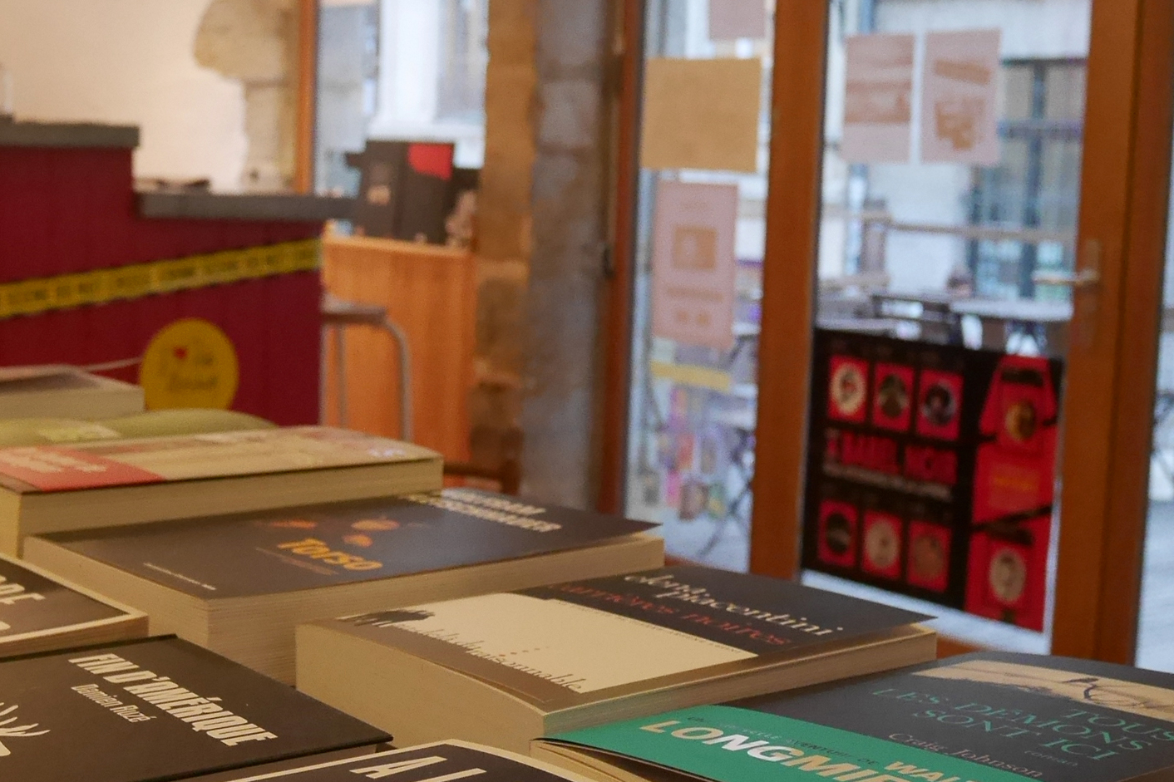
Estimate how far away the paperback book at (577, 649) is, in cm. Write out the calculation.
Endpoints: (318, 698), (917, 613)
Physical span ≈ 26.8 cm
Apparent span = sqrt((917 - 318)^2 + (698 - 613)^2) = 605 px
Focal length ≈ 1760 px
Distance from the camera = focal length * physical span / apparent span = 1760 * 26.8 / 605 = 78.0 cm
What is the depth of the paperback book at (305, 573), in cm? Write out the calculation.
Endpoints: (90, 589), (652, 524)
Physical span ≈ 30.4 cm
Apparent span = sqrt((652 - 90)^2 + (589 - 524)^2) = 566 px
Distance from the camera = focal length * physical span / apparent span = 1760 * 30.4 / 566 = 94.5 cm
